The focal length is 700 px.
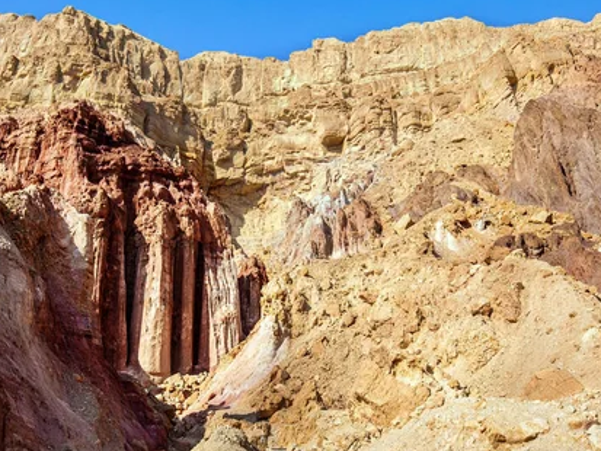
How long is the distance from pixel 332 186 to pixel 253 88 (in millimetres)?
21238

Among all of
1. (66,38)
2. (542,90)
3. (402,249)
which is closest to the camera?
(402,249)

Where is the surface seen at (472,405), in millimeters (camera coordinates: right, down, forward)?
(3825, 4005, 15963)

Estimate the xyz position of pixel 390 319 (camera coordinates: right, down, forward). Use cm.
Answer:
(305, 318, 2412)

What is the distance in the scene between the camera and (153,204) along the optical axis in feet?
132

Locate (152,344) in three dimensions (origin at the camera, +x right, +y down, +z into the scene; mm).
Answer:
(-7180, 5729, 34002)

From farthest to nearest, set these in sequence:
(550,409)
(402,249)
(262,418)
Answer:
(402,249) → (262,418) → (550,409)

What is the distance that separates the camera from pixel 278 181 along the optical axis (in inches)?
2279

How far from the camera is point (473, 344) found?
20432 millimetres

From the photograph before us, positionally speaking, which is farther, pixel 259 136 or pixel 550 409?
pixel 259 136

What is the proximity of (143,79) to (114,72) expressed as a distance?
6.78m

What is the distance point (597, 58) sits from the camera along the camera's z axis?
139 feet

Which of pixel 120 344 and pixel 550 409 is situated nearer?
pixel 550 409

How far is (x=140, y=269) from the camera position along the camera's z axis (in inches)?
1468

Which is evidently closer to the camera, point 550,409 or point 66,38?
point 550,409

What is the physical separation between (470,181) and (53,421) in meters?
26.1

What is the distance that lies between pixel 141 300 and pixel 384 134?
27.0 metres

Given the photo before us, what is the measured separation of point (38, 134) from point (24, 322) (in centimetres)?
2316

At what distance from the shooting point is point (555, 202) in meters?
32.2

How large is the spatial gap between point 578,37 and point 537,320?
41.7 m

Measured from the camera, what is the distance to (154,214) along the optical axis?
39.3 metres

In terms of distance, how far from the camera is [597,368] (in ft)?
54.4

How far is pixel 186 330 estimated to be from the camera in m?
36.1
